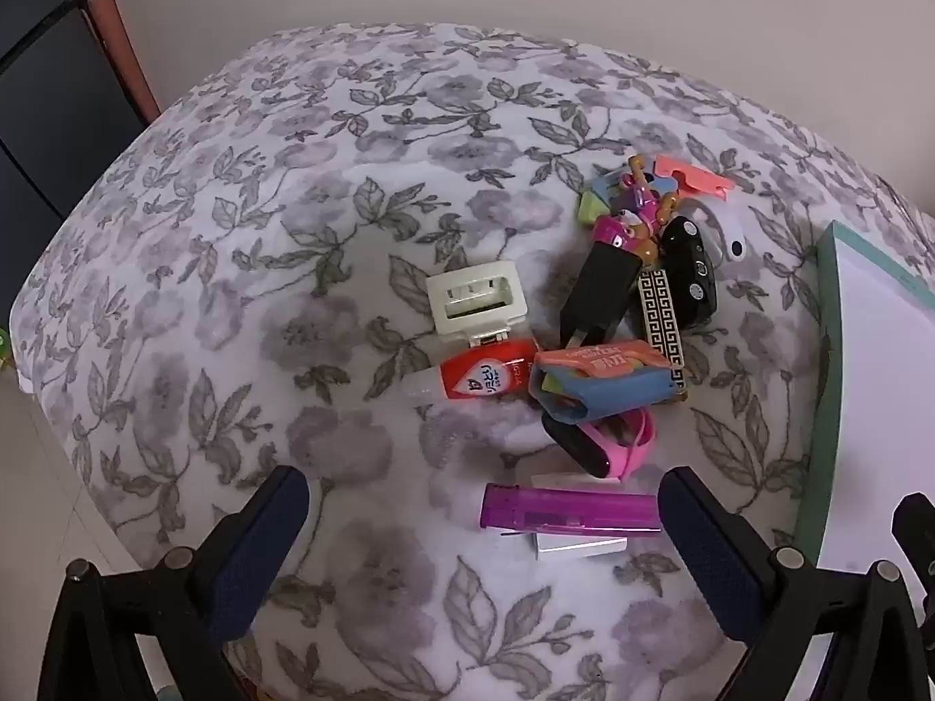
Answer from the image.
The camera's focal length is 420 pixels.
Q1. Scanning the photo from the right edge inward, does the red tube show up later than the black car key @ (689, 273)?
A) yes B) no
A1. A) yes

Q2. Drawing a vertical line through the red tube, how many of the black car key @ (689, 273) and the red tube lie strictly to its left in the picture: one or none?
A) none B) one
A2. A) none

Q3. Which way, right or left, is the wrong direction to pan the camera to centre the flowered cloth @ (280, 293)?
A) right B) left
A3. A) right

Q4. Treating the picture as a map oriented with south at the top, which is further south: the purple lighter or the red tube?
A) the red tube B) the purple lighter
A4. A) the red tube

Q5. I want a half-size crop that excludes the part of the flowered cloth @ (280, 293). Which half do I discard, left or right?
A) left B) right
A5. A) left

